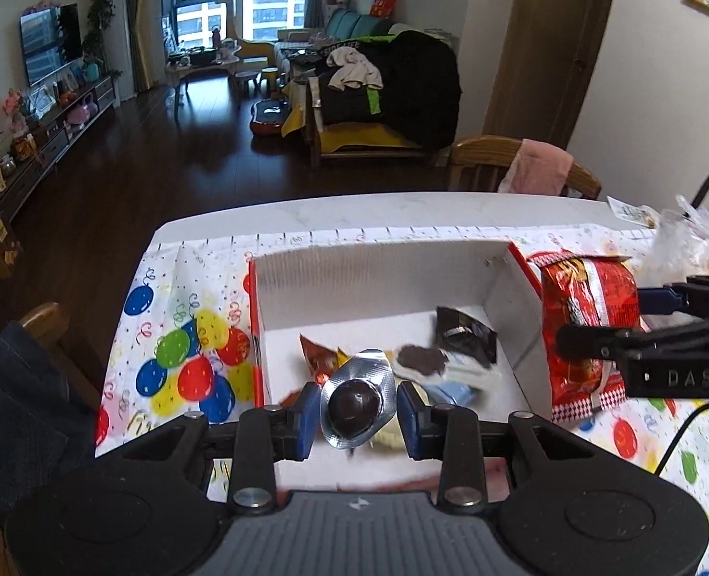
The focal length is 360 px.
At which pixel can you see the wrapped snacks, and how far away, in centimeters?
(442, 355), 36.7 centimeters

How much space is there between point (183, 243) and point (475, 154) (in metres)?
0.69

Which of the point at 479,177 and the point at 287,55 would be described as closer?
the point at 479,177

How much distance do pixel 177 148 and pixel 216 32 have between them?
6.068ft

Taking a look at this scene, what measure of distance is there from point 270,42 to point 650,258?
4.47 meters

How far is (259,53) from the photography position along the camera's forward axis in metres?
3.53

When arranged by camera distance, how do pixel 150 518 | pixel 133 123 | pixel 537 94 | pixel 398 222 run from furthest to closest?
pixel 133 123, pixel 537 94, pixel 398 222, pixel 150 518

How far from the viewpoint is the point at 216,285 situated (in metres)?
0.44

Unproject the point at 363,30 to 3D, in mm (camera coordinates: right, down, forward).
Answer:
(71, -2220, 2525)

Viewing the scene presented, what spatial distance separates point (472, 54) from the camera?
1.74 metres

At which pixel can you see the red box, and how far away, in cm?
(259,350), 26.6 cm

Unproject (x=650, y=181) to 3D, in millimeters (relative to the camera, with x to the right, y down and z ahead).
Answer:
(938, -355, 824)

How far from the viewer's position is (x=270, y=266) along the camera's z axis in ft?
1.10

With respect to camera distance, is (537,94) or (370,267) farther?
(537,94)

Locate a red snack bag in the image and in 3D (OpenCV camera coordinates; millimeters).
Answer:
(566, 303), at (121, 8, 181)

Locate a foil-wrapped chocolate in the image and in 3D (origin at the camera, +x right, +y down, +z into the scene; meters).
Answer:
(356, 404), at (0.001, 0.048, 0.144)

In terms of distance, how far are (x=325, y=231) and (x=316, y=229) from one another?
0.01 metres

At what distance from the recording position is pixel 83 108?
234.7 cm

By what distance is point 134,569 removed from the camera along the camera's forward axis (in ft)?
0.11

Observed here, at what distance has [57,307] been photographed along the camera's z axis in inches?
15.36

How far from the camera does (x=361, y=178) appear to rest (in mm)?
2024
